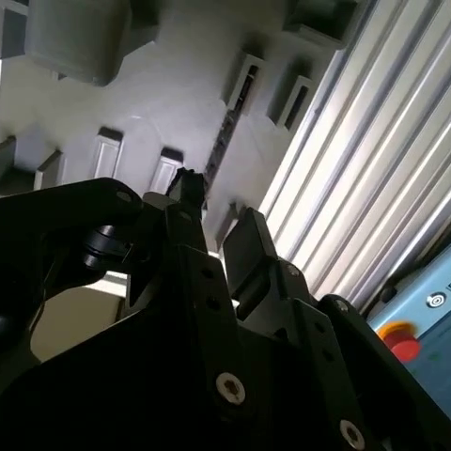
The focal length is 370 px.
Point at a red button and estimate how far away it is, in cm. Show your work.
Location: (405, 347)
Edge pixels: (391, 332), (414, 356)
Apparent size = sqrt((414 - 391)**2 + (356 - 332)**2) = 33 px
Physical size ~ 2.8 cm
Depth = focal length * physical size / apparent size = 370 * 2.8 / 33 = 31.4 cm
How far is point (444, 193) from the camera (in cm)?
31.2
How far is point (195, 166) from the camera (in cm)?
28.4
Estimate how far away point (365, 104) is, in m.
0.27
